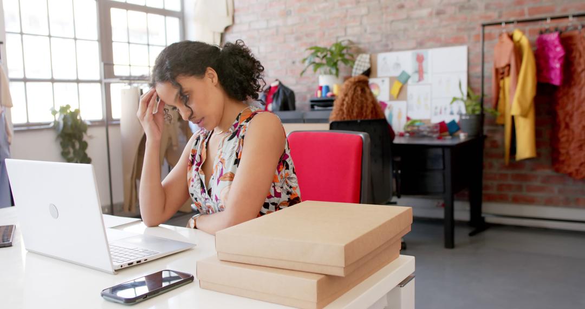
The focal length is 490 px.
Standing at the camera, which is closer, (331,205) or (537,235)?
(331,205)

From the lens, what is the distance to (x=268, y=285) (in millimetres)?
788

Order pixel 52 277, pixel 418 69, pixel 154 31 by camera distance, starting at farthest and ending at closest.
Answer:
pixel 154 31 > pixel 418 69 > pixel 52 277

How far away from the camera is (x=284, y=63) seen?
5.06m

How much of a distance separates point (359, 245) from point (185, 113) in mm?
832

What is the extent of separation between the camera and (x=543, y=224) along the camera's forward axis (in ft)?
12.8

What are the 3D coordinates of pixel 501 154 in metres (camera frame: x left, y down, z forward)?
(-1.72, 0.00, 4.04)

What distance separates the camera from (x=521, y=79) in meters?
3.60

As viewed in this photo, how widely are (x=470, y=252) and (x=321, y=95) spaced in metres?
1.98

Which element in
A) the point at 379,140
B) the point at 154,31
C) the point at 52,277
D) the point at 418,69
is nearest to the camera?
the point at 52,277

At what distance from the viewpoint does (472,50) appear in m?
4.06

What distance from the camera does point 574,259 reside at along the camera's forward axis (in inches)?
123

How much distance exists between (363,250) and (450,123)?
11.8 ft

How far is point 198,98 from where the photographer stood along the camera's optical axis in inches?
57.0

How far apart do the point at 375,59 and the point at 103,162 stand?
8.87ft

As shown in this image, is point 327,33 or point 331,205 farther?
point 327,33

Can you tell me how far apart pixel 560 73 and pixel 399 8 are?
1.45m

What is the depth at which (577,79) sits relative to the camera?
3.52 m

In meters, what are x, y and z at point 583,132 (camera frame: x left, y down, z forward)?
(-2.07, -0.16, 3.51)

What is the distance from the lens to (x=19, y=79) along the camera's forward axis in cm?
414

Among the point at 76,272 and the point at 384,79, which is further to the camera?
the point at 384,79

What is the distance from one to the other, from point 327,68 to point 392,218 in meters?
3.93

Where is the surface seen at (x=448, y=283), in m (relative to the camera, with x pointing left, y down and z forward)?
(-0.88, 0.72, 2.76)
